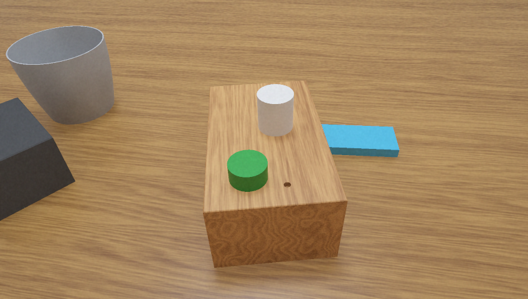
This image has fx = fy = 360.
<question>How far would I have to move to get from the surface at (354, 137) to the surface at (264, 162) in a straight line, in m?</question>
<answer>About 0.142 m.</answer>
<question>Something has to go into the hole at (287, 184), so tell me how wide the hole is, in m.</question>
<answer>About 0.004 m.</answer>
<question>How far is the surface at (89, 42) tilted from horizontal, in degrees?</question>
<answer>About 86°.</answer>
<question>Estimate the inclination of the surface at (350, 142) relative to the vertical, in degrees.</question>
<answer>About 90°.</answer>
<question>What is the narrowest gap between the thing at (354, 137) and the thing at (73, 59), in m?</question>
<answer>About 0.220 m.</answer>
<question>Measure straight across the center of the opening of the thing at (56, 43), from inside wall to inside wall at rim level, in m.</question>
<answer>About 0.086 m.</answer>
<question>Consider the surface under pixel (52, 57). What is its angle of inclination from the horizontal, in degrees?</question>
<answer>About 83°.</answer>
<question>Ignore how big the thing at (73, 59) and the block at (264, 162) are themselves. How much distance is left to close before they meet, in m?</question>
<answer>About 0.123 m.</answer>
